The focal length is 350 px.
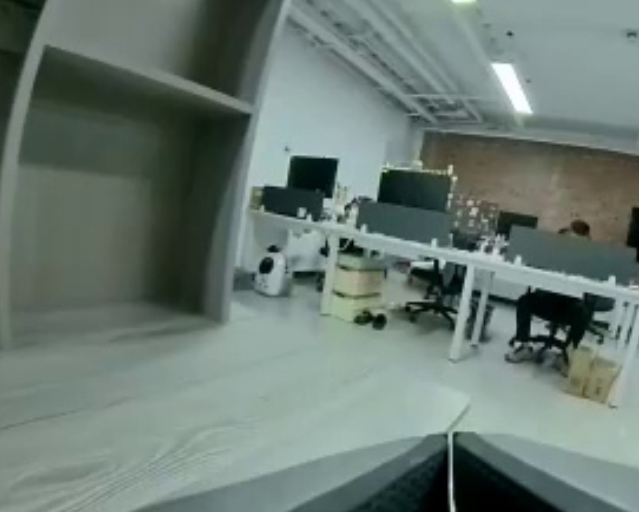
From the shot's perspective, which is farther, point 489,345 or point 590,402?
point 489,345

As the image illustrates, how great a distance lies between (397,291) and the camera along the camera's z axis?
403.8 centimetres

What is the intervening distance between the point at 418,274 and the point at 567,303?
4.654ft

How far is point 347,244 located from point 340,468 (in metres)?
3.180

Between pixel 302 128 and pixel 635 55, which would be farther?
pixel 302 128

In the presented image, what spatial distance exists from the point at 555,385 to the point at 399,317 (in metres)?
1.580

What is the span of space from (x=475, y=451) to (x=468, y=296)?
2363 millimetres

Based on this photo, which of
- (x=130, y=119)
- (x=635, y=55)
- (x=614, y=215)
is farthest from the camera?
(x=614, y=215)

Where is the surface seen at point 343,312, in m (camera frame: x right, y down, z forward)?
(0.188, 0.477, 3.030)

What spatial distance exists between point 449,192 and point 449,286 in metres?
1.081

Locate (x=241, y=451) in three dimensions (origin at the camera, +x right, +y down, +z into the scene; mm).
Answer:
(-58, 129, 233)

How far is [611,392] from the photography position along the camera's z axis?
5.384 feet

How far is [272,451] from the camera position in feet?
0.769

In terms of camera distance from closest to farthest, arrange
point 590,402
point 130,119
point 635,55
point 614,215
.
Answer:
point 130,119 < point 590,402 < point 635,55 < point 614,215

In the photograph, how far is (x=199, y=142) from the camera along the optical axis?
20.65 inches

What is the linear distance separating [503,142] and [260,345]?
5002 mm

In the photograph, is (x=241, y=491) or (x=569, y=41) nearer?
(x=241, y=491)

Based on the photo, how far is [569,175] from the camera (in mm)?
3831

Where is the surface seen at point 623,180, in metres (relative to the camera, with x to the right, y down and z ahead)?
(3.798, -1.032, 3.394)

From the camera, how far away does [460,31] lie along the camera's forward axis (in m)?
2.937

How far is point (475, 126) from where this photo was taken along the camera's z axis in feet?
14.791

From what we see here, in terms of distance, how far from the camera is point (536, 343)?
255.1 cm

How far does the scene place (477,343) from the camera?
2676mm
